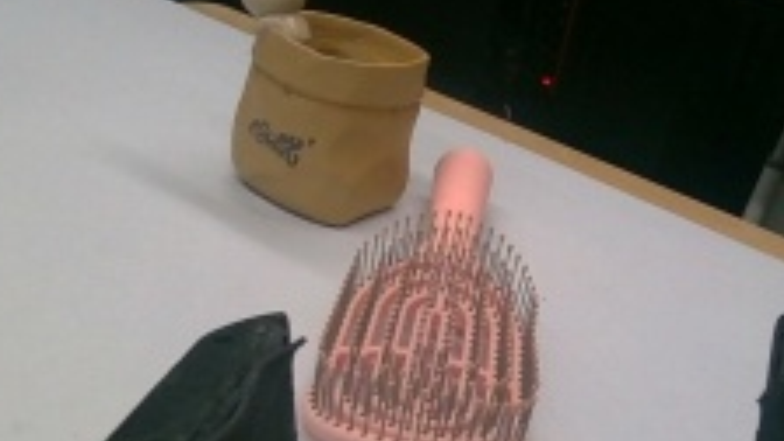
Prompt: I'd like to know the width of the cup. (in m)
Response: 0.078 metres.

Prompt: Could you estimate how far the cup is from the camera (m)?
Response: 0.323 metres.

